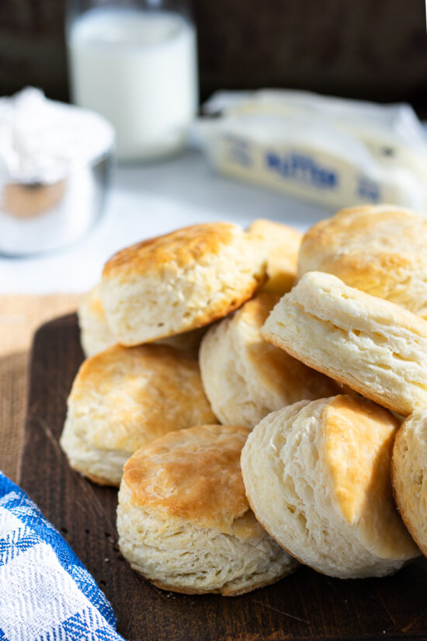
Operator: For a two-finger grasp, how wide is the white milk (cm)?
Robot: 8.4cm
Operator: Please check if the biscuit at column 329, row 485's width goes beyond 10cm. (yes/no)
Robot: No
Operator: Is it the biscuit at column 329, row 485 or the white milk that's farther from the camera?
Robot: The white milk
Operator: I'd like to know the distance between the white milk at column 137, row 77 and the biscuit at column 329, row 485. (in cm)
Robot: 45.5cm
